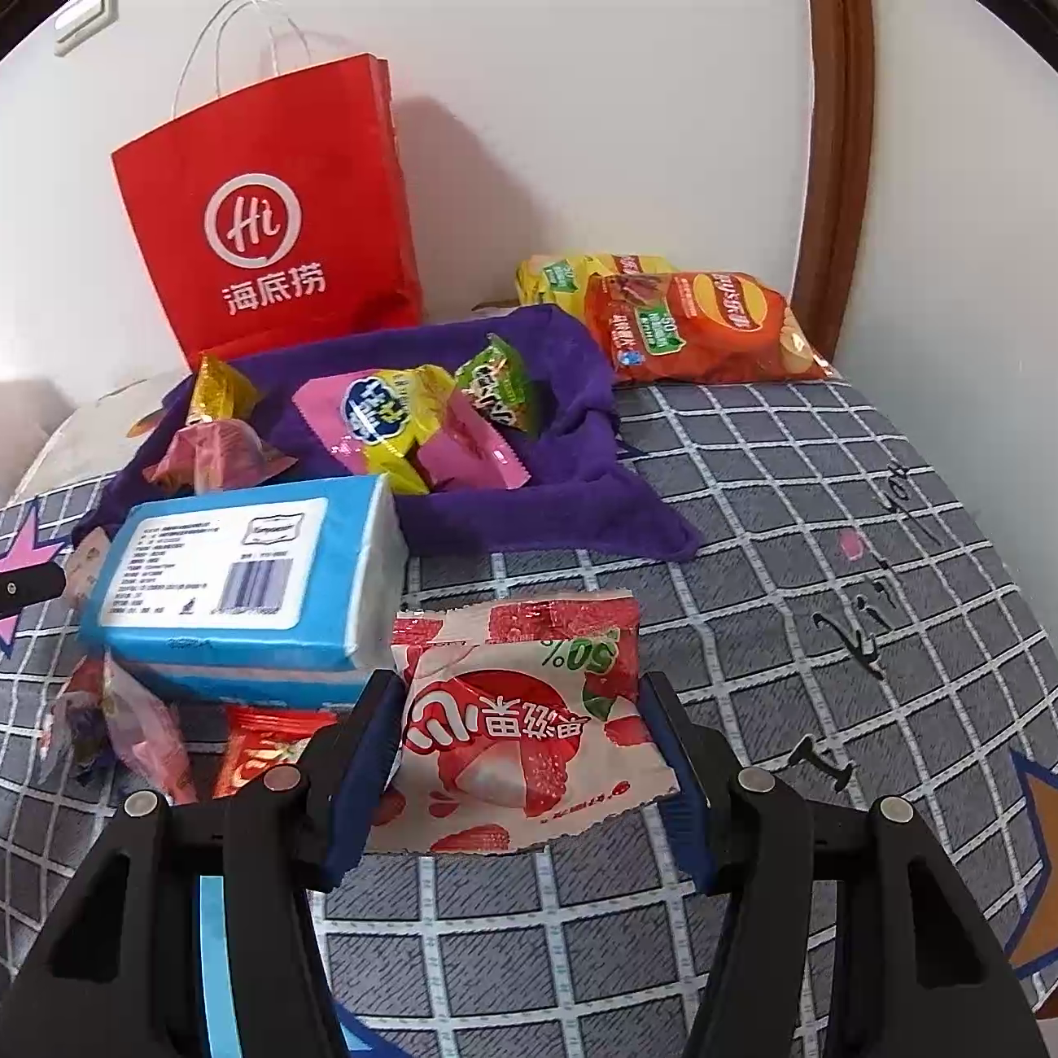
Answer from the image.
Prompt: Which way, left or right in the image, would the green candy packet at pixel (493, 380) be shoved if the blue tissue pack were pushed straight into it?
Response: right

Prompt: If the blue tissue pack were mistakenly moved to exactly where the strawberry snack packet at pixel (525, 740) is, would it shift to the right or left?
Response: right

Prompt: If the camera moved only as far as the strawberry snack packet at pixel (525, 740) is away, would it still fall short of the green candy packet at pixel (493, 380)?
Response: yes

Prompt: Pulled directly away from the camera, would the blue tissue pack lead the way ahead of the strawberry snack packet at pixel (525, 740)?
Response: yes

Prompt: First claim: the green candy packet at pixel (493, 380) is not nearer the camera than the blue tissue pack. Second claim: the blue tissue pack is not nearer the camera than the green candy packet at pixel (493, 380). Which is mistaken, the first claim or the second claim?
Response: the second claim

